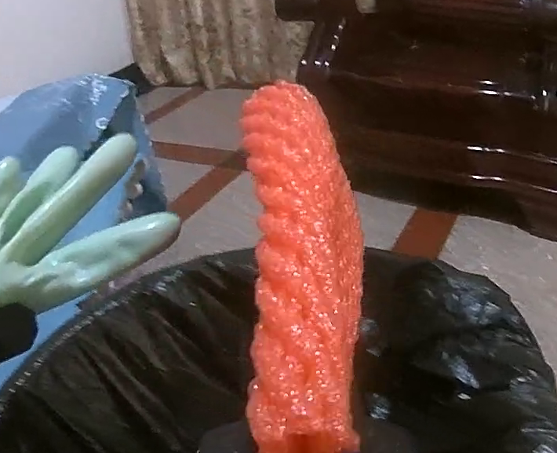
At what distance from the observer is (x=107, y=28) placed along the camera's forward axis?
2.433 metres

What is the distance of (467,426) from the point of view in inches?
8.71

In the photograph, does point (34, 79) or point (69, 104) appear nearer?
point (69, 104)

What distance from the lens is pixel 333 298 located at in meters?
0.100

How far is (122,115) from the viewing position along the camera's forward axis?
1150mm

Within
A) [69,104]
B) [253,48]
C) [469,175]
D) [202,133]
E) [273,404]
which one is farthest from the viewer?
[253,48]

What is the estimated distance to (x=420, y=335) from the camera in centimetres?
27.3

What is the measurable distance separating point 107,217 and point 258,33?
197.3cm

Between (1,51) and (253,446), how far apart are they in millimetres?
2392

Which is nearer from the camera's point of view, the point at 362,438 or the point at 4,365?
the point at 362,438

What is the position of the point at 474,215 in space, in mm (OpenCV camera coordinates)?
(531, -36, 1241)

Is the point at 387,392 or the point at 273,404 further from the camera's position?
the point at 387,392

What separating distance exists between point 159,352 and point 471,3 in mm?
1575

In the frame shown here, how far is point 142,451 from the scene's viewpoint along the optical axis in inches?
12.67

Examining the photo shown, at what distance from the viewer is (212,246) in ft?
4.247

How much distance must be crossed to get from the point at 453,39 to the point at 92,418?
1614 mm

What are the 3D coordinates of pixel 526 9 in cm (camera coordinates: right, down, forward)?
(80.6, -73.6, 133.3)

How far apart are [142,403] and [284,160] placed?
26.5cm

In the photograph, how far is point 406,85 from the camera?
3.769 feet

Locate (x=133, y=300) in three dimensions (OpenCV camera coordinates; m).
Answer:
(-0.107, 0.053, 0.343)

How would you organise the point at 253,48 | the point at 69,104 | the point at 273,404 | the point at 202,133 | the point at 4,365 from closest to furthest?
1. the point at 273,404
2. the point at 4,365
3. the point at 69,104
4. the point at 202,133
5. the point at 253,48

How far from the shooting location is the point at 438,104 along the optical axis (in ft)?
3.701

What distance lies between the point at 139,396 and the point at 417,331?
0.205 meters
